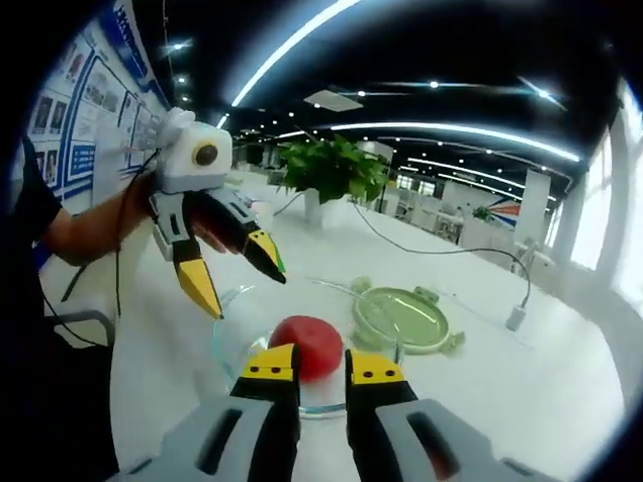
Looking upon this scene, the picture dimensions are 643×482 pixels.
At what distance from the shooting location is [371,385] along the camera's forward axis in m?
0.068

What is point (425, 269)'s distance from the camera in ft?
1.740

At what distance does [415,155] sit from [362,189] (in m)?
5.476

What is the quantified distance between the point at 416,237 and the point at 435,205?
13.558ft

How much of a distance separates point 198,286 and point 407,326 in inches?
11.03

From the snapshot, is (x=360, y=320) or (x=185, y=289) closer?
(x=185, y=289)

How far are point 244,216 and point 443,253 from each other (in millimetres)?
763

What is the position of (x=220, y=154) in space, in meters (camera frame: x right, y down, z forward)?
(-0.100, -0.086, 0.182)

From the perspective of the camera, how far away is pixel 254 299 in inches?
11.54

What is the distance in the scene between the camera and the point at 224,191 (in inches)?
8.63

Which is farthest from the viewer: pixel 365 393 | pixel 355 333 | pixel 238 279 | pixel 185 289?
pixel 238 279

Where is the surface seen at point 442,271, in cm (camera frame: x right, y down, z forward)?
(34.6, 8.6, 54.0)

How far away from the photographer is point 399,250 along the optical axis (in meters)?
0.657

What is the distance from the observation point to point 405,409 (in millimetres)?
48

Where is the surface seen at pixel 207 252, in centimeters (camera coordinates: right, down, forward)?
(-23.7, 2.2, 40.0)

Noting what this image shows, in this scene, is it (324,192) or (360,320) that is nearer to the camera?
(360,320)

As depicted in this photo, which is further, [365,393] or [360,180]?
[360,180]

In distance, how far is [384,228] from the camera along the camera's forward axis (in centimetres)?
91.9

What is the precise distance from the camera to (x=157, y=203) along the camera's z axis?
0.152 metres

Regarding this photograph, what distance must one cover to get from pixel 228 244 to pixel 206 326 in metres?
0.107

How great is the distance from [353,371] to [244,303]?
0.235 metres

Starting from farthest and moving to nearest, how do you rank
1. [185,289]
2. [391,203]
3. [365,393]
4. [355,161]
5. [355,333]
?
[391,203] → [355,161] → [355,333] → [185,289] → [365,393]

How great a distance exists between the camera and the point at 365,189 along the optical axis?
2.120ft
